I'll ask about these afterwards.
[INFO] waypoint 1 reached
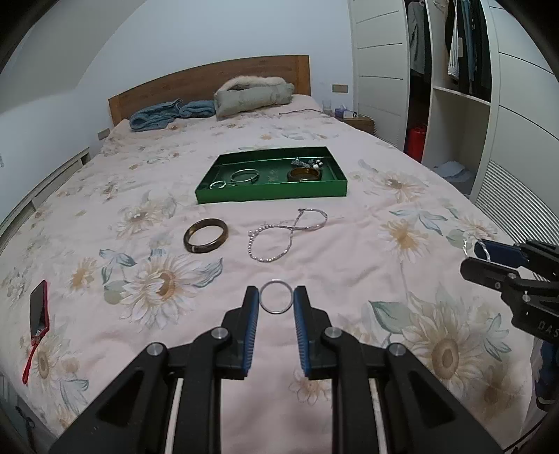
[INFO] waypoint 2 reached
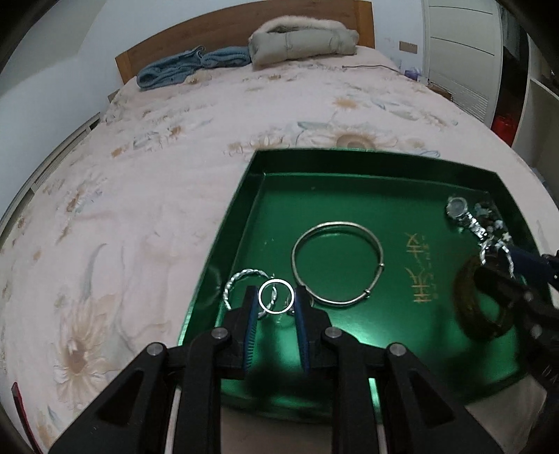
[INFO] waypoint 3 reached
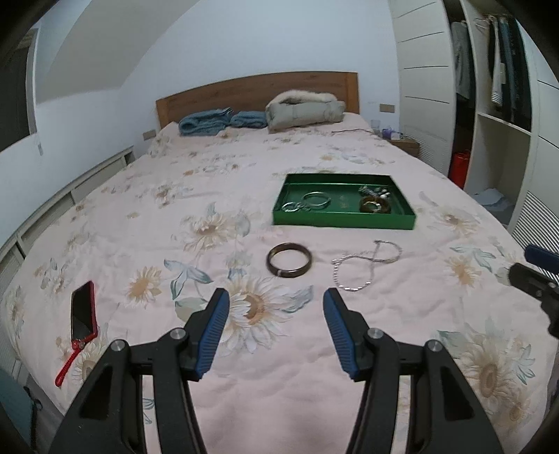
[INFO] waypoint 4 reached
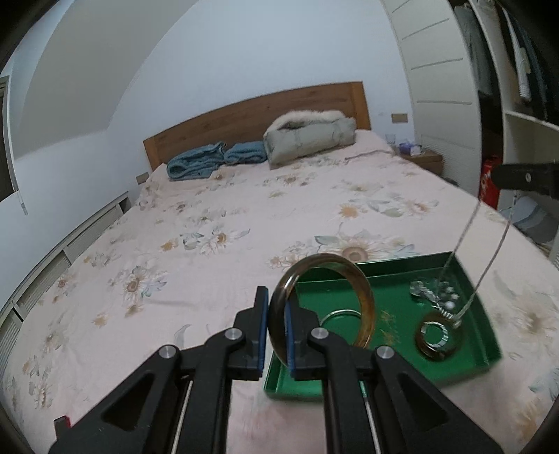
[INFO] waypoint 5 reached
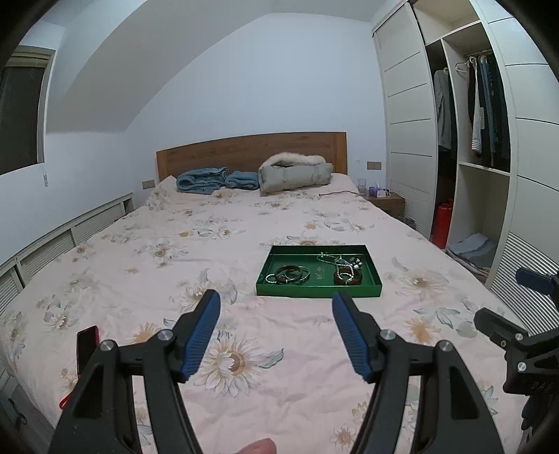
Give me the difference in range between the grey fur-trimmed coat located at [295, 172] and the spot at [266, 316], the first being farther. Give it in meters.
1.062

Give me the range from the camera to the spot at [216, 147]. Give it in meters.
1.840

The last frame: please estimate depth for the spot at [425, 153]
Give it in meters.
1.295

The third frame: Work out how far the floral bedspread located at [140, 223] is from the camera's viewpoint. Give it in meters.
0.514

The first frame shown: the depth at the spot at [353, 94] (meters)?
1.704

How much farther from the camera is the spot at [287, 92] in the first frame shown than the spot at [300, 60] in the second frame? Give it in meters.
0.491

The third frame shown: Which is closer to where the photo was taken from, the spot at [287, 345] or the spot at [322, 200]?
spot at [287, 345]

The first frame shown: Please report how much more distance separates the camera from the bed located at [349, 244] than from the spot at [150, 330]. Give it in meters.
0.093

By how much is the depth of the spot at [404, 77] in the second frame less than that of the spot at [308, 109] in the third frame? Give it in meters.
0.633

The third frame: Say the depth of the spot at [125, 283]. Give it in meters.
0.327

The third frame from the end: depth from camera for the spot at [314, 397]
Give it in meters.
0.179

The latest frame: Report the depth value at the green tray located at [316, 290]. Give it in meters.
0.470

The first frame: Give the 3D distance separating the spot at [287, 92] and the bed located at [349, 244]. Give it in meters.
1.368

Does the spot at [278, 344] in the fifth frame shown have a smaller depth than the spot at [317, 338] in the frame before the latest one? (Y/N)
N

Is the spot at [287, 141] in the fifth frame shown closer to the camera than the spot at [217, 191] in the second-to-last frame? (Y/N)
N

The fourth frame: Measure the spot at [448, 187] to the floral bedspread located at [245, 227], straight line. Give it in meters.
0.701

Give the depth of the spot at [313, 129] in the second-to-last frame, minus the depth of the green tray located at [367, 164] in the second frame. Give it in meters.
0.877

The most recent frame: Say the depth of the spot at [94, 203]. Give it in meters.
1.420

